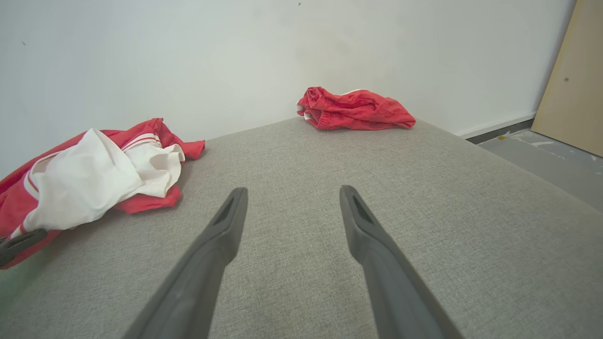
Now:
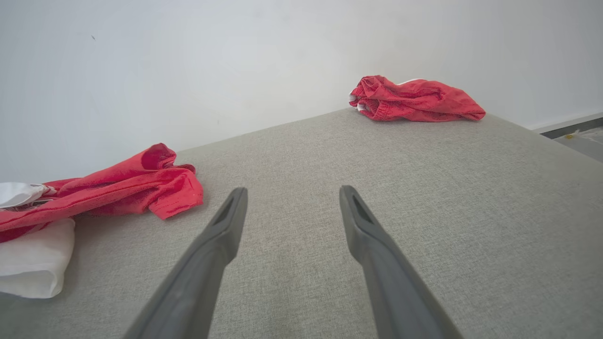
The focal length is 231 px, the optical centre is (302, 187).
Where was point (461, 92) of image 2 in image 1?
[394, 102]
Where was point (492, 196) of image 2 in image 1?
[413, 198]
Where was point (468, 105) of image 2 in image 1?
[400, 114]
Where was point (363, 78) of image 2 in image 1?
[308, 89]
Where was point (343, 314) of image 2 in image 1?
[269, 322]
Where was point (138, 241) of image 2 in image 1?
[66, 264]
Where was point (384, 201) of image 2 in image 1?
[318, 208]
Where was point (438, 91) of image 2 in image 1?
[372, 102]
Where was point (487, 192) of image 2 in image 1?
[409, 195]
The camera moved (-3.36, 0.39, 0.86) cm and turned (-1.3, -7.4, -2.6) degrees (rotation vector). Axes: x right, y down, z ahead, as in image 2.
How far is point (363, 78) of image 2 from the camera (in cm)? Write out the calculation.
In image 1: (308, 89)
Lens distortion: small
With the camera's turn undone = (308, 89) rotated by (1.3, 7.4, 2.6) degrees = (343, 82)
Parallax in x = 343 - 363 = -20 px
Pixels from centre = 343 - 302 = 41 px
Depth = (focal length * move right - pixels from centre * move ahead) / parallax = (231 * (-3.36) - 41 * 0.86) / (-20) = (-776.16 - 35.26) / (-20) = -811.42 / (-20) = 40.6 cm
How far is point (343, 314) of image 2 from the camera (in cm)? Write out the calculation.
In image 1: (269, 322)
Lens distortion: small
With the camera's turn undone = (269, 322) rotated by (1.3, 7.4, 2.6) degrees = (293, 313)
Parallax in x = 293 - 343 = -50 px
Pixels from centre = 293 - 302 = -9 px
Depth = (focal length * move right - pixels from centre * move ahead) / parallax = (231 * (-3.36) - (-9) * 0.86) / (-50) = (-776.16 - (-7.74)) / (-50) = -768.42 / (-50) = 15.4 cm
